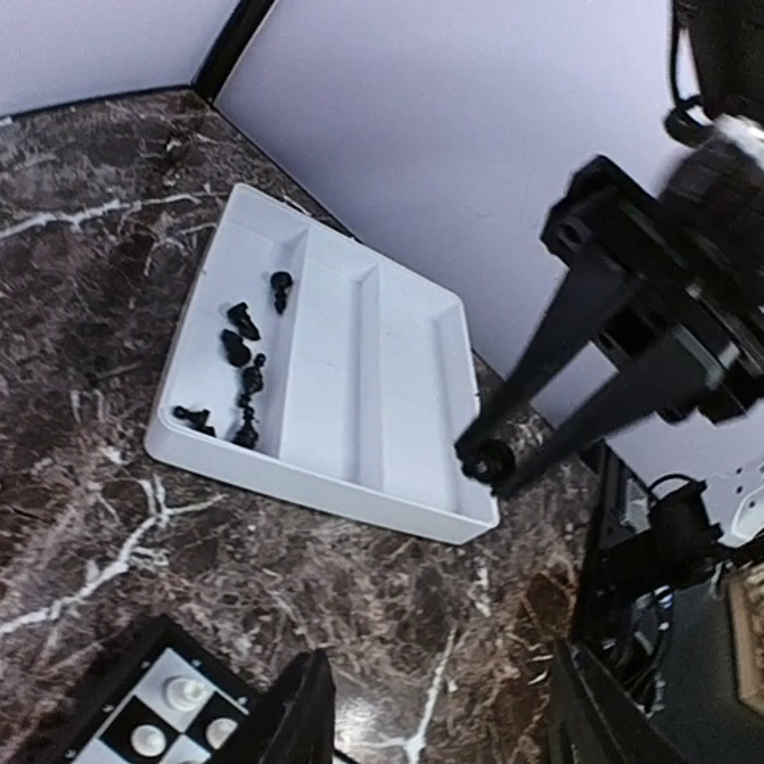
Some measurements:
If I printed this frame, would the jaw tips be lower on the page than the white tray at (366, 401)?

yes

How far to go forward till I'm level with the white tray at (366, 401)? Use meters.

0.340

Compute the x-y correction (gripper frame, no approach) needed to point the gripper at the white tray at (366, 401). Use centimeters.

5.6 left, 10.8 down

